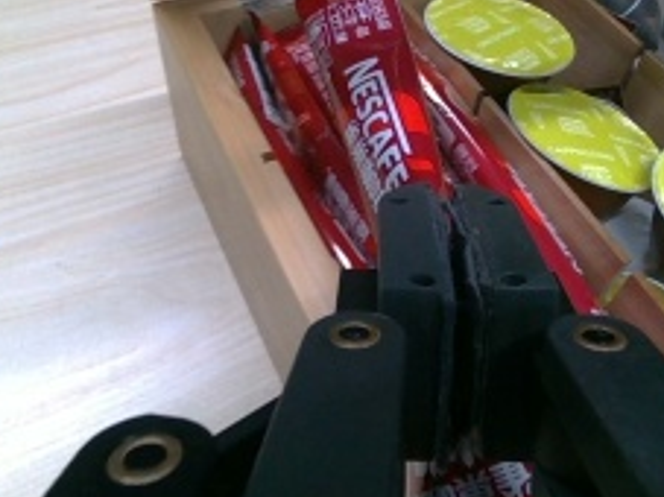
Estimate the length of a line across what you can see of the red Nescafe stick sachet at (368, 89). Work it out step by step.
Real size ≈ 1.9 cm
Endpoints: (339, 98), (415, 77)
Apparent size = √((415 - 339)² + (98 - 77)²) = 79 px
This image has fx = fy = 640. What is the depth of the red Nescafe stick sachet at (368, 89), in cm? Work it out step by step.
Distance = focal length · real size / apparent size = 640 · 1.9 / 79 = 15.4 cm
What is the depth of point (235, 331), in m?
0.219
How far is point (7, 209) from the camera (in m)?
0.240
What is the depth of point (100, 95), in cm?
28.3
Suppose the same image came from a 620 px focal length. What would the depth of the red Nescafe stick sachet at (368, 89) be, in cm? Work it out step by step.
Distance = focal length · real size / apparent size = 620 · 1.9 / 79 = 14.9 cm
